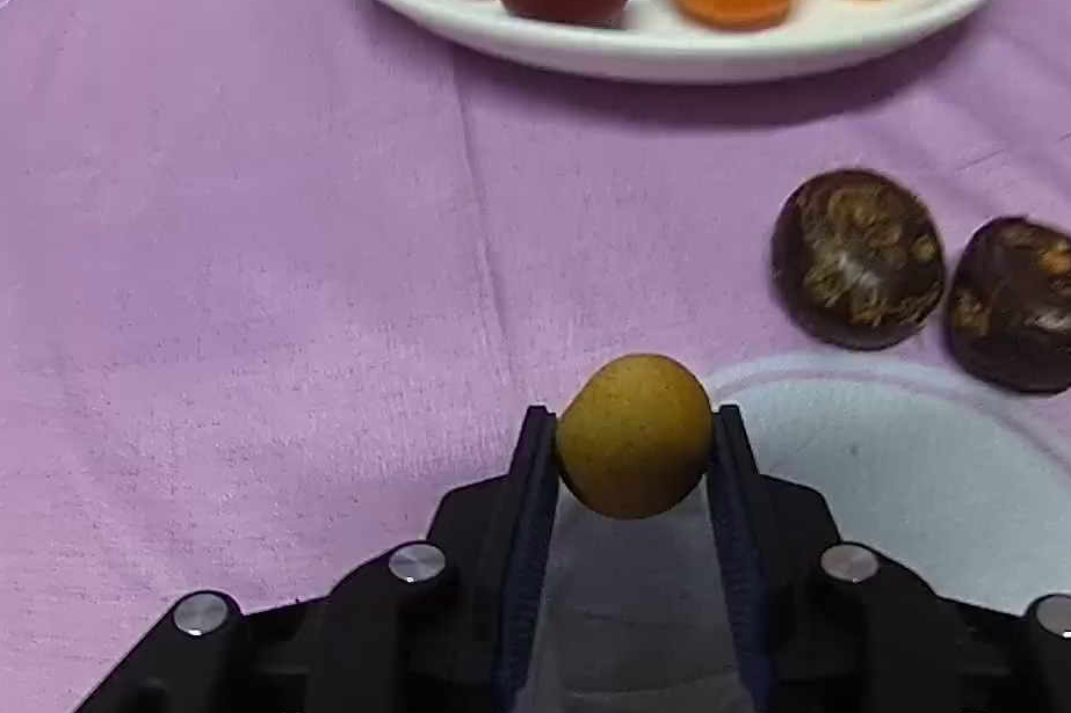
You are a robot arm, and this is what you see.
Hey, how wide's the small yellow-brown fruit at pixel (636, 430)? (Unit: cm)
2.4 cm, roughly.

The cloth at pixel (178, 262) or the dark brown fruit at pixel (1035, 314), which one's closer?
The dark brown fruit is nearer.

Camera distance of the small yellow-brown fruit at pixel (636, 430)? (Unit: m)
0.106 m or so.

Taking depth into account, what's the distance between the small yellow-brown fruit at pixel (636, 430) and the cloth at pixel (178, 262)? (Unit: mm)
Best guess: 144 mm.

